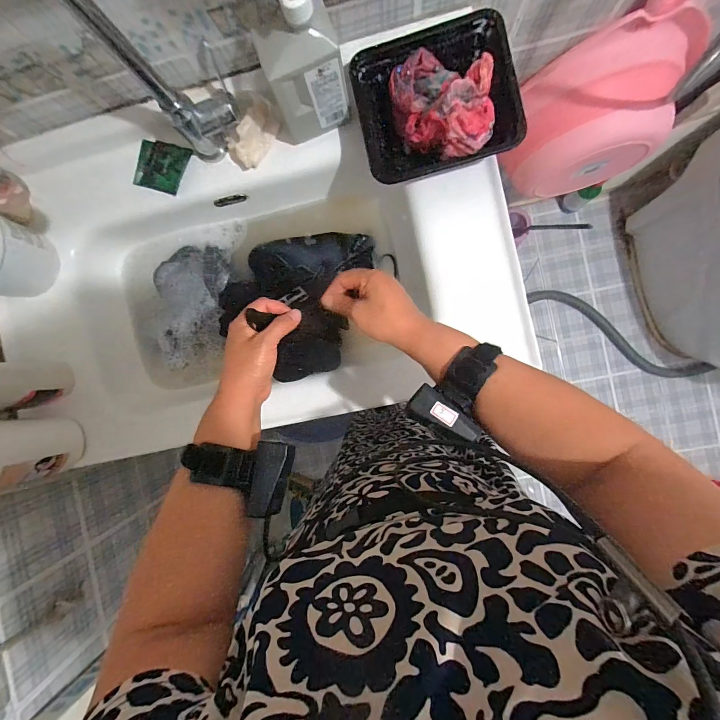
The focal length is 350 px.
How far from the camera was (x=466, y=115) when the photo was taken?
15.67 inches

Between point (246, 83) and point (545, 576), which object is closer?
point (545, 576)

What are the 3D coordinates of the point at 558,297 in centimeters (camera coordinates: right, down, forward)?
(69.8, -21.8, 122.2)

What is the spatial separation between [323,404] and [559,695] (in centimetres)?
39.1

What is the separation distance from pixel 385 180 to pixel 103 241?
0.475 m

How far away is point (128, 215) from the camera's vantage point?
1.877 ft

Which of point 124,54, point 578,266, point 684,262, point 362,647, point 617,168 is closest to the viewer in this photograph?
point 362,647

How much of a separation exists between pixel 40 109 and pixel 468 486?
0.742m

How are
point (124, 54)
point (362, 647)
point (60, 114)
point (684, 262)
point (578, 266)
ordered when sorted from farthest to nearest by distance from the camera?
point (578, 266) → point (684, 262) → point (60, 114) → point (124, 54) → point (362, 647)

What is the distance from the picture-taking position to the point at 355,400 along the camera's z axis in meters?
0.510

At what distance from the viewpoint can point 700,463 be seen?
3.935 ft

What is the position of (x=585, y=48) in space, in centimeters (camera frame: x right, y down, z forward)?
(36.0, -49.7, 55.5)

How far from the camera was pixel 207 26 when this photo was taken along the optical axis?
16.28 inches

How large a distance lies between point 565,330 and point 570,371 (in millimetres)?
147

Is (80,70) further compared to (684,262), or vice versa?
(684,262)

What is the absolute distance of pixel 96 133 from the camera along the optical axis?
504 mm

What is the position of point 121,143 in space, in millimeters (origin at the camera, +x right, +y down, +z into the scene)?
(-357, -325, 521)

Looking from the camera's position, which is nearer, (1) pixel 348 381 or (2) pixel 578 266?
(1) pixel 348 381

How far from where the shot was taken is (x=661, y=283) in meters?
1.105

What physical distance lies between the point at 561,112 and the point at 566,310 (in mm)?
741

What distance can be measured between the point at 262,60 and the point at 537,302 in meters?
1.120

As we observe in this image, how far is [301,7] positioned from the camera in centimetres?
33.9

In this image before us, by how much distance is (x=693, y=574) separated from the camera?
0.585 feet
